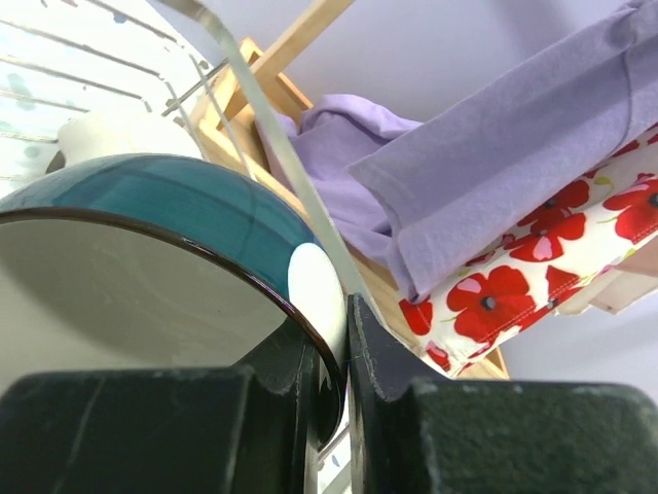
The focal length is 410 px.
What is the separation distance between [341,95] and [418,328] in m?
0.298

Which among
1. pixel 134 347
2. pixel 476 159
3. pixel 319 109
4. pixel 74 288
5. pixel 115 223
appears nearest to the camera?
pixel 115 223

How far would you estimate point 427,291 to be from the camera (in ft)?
0.997

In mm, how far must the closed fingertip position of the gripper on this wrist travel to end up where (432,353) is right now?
172

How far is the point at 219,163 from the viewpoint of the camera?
0.338 m

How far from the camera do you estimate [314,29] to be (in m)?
0.356

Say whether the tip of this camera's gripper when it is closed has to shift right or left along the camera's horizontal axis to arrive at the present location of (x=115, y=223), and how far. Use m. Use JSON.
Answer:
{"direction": "left", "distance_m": 0.043}

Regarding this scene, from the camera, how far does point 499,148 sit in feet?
0.899

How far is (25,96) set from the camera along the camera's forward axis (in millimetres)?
265

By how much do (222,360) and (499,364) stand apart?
0.564m

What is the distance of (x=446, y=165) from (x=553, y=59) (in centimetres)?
8.8

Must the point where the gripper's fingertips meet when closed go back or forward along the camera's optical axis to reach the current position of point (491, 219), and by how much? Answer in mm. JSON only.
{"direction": "forward", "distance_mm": 127}

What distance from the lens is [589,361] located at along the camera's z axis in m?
0.734

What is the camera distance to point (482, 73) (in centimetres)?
52.6

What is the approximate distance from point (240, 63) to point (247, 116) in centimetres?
18.8

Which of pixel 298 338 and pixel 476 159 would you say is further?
pixel 476 159

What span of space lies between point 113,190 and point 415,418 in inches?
3.21

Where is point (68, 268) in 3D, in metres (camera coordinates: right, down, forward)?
(-0.089, 0.005, 0.133)

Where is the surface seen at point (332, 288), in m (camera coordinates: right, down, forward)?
(-0.001, 0.010, 0.114)

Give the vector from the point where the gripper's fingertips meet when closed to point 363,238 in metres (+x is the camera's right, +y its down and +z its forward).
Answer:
(0.026, -0.032, 0.230)

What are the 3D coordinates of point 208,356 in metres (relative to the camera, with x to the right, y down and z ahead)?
(-0.054, 0.043, 0.168)

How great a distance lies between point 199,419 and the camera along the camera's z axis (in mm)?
32

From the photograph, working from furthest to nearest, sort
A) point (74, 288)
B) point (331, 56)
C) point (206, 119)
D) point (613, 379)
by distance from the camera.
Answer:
1. point (613, 379)
2. point (331, 56)
3. point (206, 119)
4. point (74, 288)

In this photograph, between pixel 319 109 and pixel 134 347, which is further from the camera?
pixel 319 109

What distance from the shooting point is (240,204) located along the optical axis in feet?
0.330

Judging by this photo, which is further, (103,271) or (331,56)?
(331,56)

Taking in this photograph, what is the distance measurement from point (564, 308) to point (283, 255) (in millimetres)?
368
